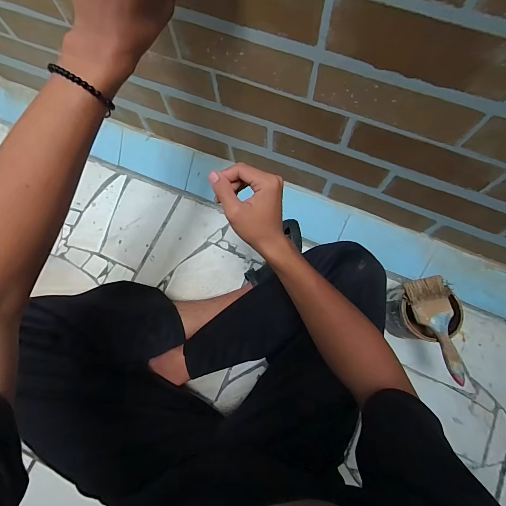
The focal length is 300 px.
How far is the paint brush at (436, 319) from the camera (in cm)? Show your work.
Opposite edges: (432, 276), (460, 386)
Physical size across the view: about 20.6 cm
Size in the image = sqrt((460 - 432)^2 + (386 - 276)^2) = 114 px
Depth = focal length * physical size / size in the image = 300 * 20.6 / 114 = 54.2 cm
